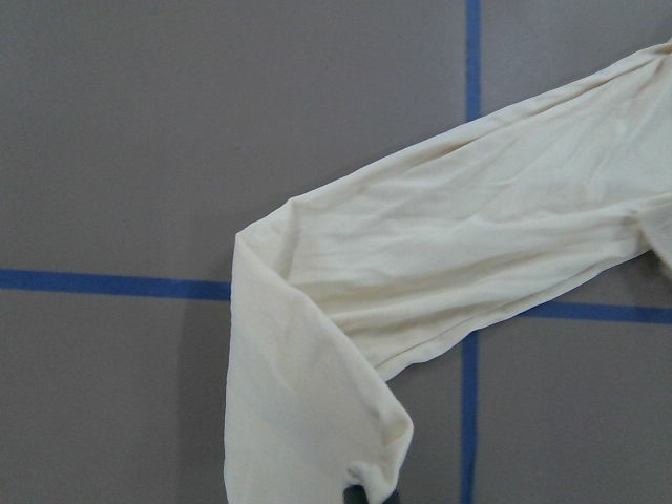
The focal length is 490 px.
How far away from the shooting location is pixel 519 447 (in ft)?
0.88

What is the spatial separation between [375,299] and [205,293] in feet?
0.29

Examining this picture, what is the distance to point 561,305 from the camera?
28.7cm

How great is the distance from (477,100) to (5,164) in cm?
26.6

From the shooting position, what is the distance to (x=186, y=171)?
262mm

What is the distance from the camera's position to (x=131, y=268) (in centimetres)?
24.7

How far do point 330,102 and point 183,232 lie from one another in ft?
0.37

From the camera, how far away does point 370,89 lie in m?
0.29

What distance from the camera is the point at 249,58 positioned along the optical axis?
281mm

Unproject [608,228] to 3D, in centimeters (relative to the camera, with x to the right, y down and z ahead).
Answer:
(16.8, -1.6, 30.2)

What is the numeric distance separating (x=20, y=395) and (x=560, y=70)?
1.177 feet

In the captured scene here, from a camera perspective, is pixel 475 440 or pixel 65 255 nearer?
pixel 65 255

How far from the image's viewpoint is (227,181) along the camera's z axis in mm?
265

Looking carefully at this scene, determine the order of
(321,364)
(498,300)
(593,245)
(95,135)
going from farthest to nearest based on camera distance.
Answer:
1. (593,245)
2. (498,300)
3. (95,135)
4. (321,364)

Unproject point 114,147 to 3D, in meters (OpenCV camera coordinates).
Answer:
(-0.117, -0.057, 0.257)

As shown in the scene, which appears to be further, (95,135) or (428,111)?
(428,111)

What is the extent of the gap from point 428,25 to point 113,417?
0.936 feet

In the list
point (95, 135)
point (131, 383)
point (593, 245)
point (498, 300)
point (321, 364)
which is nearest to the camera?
point (321, 364)

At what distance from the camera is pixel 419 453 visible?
259 mm

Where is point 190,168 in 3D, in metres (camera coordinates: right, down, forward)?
(-0.078, -0.046, 0.262)

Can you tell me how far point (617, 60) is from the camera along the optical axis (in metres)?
0.33

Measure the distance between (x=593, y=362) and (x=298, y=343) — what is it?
0.18 m

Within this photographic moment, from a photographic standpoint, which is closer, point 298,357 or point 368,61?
point 298,357
